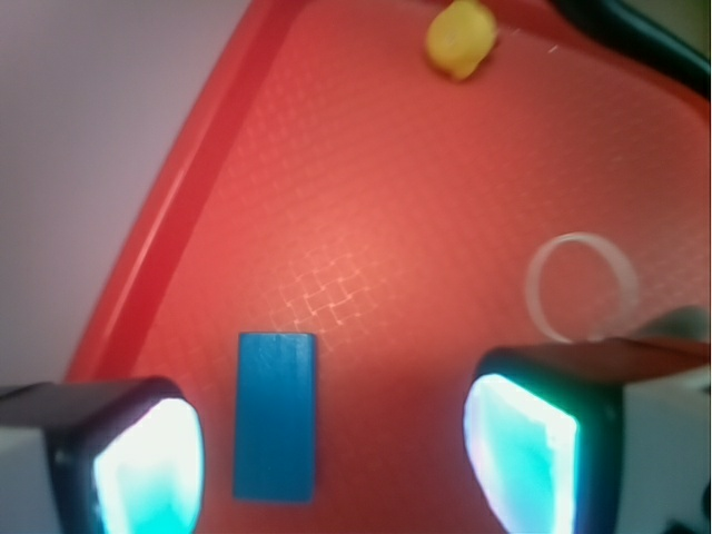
depth of the blue block near 274,416
About 13.2 centimetres.
How much further from the lens than point 49,368 is point 583,124?
About 2.7 centimetres.
I'm trying to tell which is farther from the camera, point 305,109 or point 298,357.
Point 305,109.
What depth does the camera see point 121,118 at?
About 16.0 centimetres.
Roughly how far is point 305,109 from the blue block near 274,416 in the actual scene?
About 13.1 centimetres.
Compute the depth of point 418,398 in camera coordinates.
About 14.2 centimetres.
Any idea how far point 418,398 is from point 419,323?
About 2.9 centimetres.
